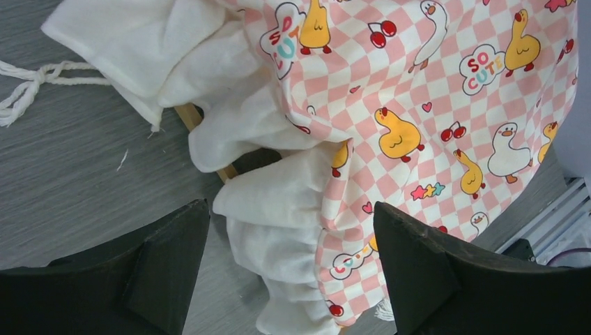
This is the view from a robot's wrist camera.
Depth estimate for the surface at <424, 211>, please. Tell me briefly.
Estimated at 27.2 centimetres.

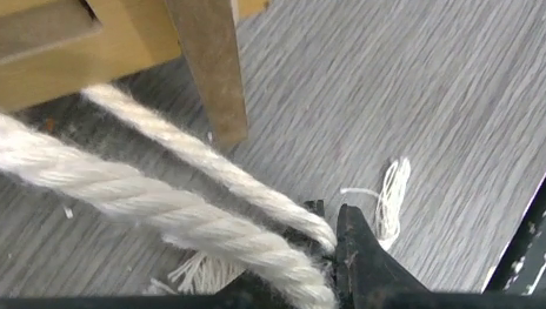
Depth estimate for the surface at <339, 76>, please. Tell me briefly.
Estimated at 18.0 centimetres.

